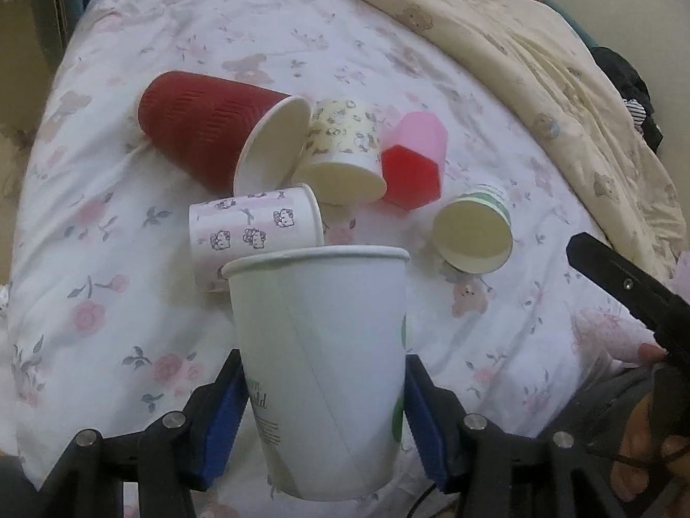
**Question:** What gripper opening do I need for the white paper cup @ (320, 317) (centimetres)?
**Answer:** Probably around 5 centimetres.

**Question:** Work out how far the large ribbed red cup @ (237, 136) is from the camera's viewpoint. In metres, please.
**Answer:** Somewhere near 0.17 metres.

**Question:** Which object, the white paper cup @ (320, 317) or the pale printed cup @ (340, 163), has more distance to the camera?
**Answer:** It's the pale printed cup.

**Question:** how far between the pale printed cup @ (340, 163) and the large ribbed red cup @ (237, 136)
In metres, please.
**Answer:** My estimate is 0.07 metres.

